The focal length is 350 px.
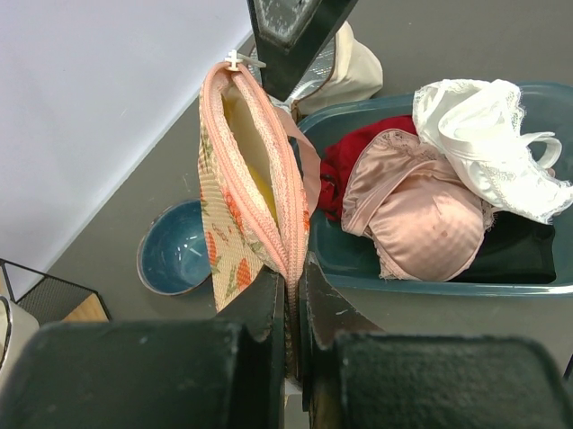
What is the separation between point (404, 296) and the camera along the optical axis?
0.408m

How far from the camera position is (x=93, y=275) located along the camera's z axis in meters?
0.591

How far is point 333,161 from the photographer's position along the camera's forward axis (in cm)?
49.3

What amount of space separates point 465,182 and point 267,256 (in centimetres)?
29.3

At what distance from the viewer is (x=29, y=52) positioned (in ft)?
1.691

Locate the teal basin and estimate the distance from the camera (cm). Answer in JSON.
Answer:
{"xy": [359, 270], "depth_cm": 43.4}

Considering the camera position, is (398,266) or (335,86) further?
(335,86)

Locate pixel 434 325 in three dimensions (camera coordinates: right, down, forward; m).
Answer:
(0.164, 0.122, 0.382)

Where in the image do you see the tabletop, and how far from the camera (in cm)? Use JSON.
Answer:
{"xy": [467, 45], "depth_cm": 55.0}

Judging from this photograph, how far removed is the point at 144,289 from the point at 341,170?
0.348 m

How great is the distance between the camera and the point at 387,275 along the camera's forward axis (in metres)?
0.340

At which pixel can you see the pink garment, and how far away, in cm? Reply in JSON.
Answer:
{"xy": [422, 219], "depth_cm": 32.4}

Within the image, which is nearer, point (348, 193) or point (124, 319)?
point (348, 193)

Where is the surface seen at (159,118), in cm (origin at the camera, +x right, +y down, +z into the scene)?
(-25.6, -19.4, 71.0)

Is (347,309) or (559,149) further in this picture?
(559,149)

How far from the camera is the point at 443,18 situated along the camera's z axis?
59.3 centimetres

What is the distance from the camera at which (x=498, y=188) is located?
1.014ft

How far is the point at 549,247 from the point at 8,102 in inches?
28.30

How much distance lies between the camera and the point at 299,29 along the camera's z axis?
0.442ft

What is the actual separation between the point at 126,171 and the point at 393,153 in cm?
52.5
